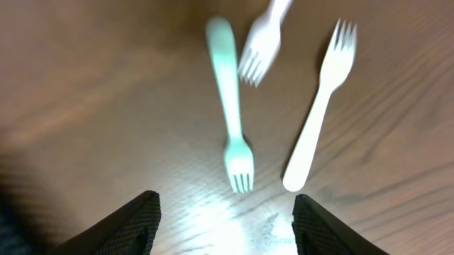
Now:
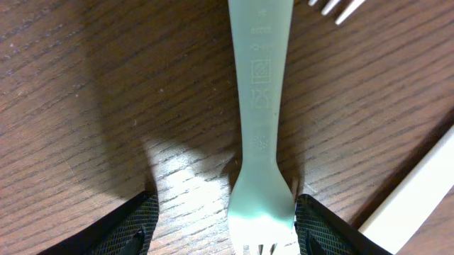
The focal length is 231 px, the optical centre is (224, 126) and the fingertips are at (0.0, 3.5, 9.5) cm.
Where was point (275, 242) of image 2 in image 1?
[247, 172]
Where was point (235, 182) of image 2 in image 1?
[226, 148]
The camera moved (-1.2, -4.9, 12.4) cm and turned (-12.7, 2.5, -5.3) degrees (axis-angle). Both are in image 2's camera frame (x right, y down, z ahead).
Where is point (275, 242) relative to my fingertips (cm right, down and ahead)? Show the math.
In image 1: (247, 172)
Lens distortion: small
Corrected for the turn = (247, 172) rotated by (12.7, -2.5, 5.3) degrees = (235, 122)
Parallax in y = 122 - 242 = -120 px
Pixels from centre = 122 - 126 = -4 px
Depth = (focal length × move down - pixels from centre × move ahead) / parallax = (231 × (-4.9) - (-4) × 12.4) / (-120) = (-1131.9 - (-49.6)) / (-120) = -1082.3 / (-120) = 9.0 cm
Right of the camera = (x - centre x) × depth / focal length = (275 - 224) × 9.0 / 231 = 2.0 cm
Down from the camera = (y - centre y) × depth / focal length = (242 - 126) × 9.0 / 231 = 4.5 cm
From the fingertips = (right, down, depth) - fingertips = (2.0, 4.5, 9.0) - (0.0, 3.5, 9.5) = (2.0, 1.0, -0.5) cm
Would closing now pinch that exact spot? maybe
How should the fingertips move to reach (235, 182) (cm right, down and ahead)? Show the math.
In image 1: (226, 148)
Lens distortion: small
Corrected for the turn = (226, 148) rotated by (12.7, -2.5, 5.3) degrees = (216, 96)
Parallax in y = 96 - 182 = -86 px
Pixels from centre = 96 - 126 = -30 px
Depth = (focal length × move down - pixels from centre × move ahead) / parallax = (231 × (-4.9) - (-30) × 12.4) / (-86) = (-1131.9 - (-372)) / (-86) = -759.9 / (-86) = 8.8 cm
Right of the camera = (x - centre x) × depth / focal length = (235 - 224) × 8.8 / 231 = 0.4 cm
Down from the camera = (y - centre y) × depth / focal length = (182 - 126) × 8.8 / 231 = 2.1 cm
From the fingertips = (right, down, depth) - fingertips = (0.4, 2.1, 8.8) - (0.0, 3.5, 9.5) = (0.4, -1.4, -0.7) cm
Would closing now pinch that exact spot? maybe
